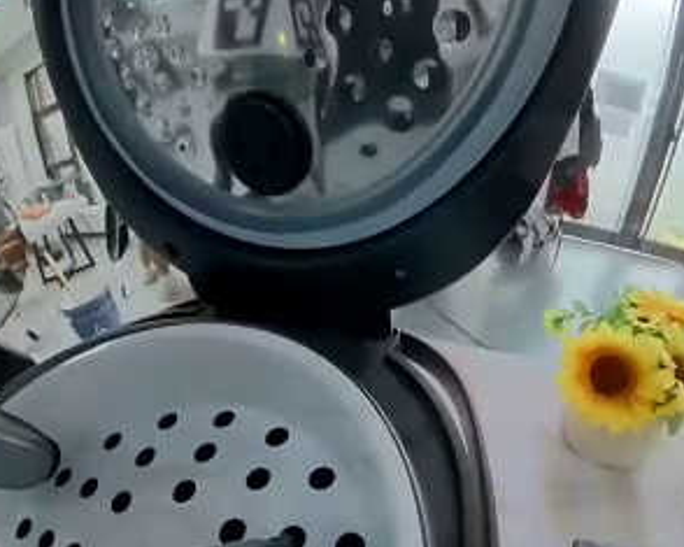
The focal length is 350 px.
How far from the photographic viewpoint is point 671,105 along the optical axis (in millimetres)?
2094

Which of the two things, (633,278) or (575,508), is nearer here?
(575,508)

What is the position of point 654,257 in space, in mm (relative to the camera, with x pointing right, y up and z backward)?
(2812, 341, -2518)

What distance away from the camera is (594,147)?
2136mm

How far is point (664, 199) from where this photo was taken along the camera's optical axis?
236.4 centimetres

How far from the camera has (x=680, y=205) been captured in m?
2.309

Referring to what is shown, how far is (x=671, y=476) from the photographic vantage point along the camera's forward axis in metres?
0.210

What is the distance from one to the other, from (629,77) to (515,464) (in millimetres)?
3325

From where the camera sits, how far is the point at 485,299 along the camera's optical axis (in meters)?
1.945

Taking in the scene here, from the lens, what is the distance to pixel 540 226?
96.43 inches

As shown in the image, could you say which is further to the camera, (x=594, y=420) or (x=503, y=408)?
(x=503, y=408)

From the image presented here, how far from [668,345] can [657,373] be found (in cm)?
3.6

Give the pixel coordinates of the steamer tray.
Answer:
[177,466]

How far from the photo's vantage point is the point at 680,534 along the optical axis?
6.30 inches

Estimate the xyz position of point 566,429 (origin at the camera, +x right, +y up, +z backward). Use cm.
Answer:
(22.4, -14.9, -28.1)

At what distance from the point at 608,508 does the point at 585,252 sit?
296.2cm

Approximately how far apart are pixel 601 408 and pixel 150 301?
3.116m

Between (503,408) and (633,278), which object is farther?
(633,278)
